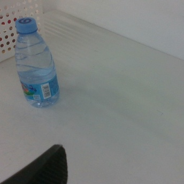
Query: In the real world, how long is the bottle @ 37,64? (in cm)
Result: 16.6 cm
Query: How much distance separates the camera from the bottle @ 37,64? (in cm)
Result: 40.6 cm
